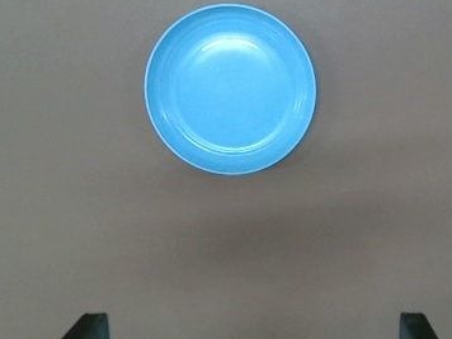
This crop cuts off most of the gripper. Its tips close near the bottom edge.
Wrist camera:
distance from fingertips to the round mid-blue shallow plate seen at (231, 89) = 44.0 centimeters
